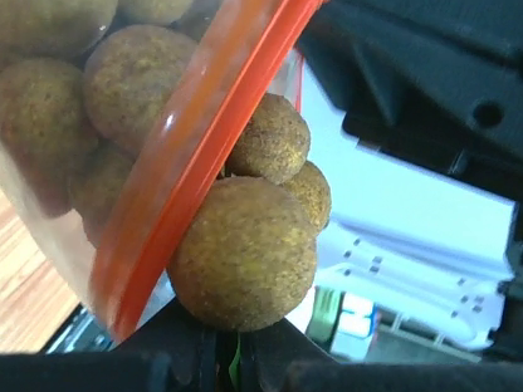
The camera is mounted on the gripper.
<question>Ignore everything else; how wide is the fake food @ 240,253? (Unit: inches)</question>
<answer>Close to 0.9 in.</answer>
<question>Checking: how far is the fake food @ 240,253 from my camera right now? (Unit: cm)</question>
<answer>It's 8.3 cm away.</answer>
